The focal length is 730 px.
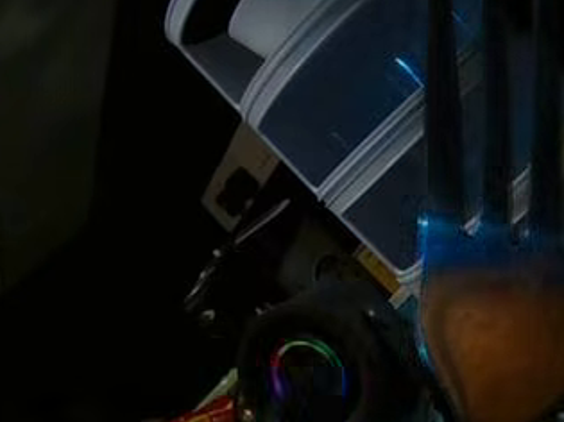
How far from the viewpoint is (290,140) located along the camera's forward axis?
2.041 feet

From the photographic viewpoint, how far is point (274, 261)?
85.3cm

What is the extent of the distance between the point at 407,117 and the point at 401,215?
0.096 m

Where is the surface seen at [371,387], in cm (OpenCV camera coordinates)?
(7.7, 15.2, 61.0)

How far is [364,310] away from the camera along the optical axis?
2.080 ft

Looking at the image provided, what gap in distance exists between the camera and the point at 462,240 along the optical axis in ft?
0.305

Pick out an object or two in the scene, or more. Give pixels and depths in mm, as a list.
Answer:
- fork (514, 301): 90 mm

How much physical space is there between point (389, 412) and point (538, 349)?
0.551 m

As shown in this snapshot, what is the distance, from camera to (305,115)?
60.8cm

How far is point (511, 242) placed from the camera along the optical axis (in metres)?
0.091

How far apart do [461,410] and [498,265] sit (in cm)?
2.0

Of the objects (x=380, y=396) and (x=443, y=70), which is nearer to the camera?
(x=443, y=70)

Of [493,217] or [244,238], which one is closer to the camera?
[493,217]

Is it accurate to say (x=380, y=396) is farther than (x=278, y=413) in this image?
Yes

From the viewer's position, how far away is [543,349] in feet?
0.286

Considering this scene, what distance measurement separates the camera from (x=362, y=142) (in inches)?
23.02

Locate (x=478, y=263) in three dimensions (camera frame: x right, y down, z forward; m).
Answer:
(0.026, 0.007, 0.092)

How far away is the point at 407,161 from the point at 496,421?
513mm
